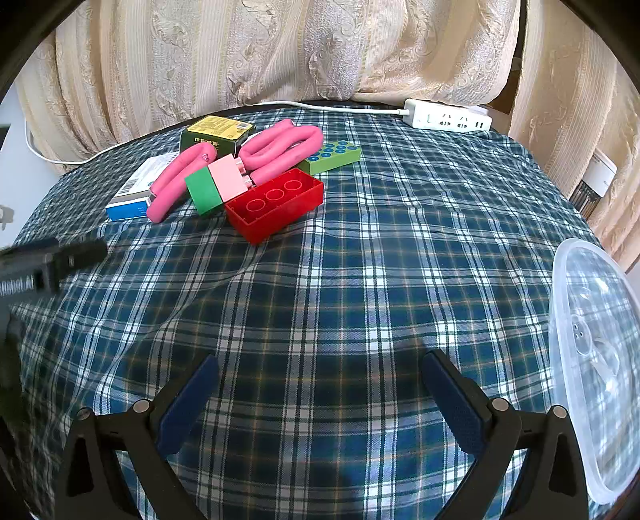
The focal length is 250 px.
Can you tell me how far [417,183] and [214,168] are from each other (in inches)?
6.90

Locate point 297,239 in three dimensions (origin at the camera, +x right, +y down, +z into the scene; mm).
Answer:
(-16, -28, 161)

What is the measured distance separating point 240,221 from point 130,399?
0.420 feet

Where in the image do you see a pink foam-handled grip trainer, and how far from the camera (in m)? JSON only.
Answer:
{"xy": [275, 149], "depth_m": 0.186}

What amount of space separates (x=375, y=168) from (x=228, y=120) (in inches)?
7.00

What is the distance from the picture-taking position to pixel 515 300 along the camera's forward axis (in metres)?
0.131

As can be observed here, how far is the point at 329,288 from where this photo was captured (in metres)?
0.140

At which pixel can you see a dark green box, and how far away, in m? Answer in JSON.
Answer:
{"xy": [216, 133], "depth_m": 0.199}

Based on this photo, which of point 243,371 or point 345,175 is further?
point 345,175

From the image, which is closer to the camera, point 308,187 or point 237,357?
point 237,357

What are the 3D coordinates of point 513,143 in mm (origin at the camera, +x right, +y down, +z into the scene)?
(357, -259, 300)

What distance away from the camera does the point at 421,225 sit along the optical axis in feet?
0.554

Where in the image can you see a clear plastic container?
(595, 353)

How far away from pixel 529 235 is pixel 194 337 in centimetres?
28.0

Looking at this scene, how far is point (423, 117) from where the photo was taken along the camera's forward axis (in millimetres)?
290

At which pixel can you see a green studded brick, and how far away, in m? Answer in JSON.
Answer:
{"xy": [333, 153], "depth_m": 0.209}

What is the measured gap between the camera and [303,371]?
0.371 ft

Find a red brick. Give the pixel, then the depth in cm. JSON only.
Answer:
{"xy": [275, 205], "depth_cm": 15.7}

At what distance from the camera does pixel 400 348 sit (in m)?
0.119

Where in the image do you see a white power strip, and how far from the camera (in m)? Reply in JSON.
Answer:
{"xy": [450, 117], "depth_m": 0.292}

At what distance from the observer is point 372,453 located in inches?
3.51

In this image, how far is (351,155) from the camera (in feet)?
0.711

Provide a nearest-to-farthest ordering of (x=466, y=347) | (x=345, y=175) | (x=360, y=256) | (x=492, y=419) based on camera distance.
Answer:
(x=492, y=419) < (x=466, y=347) < (x=360, y=256) < (x=345, y=175)
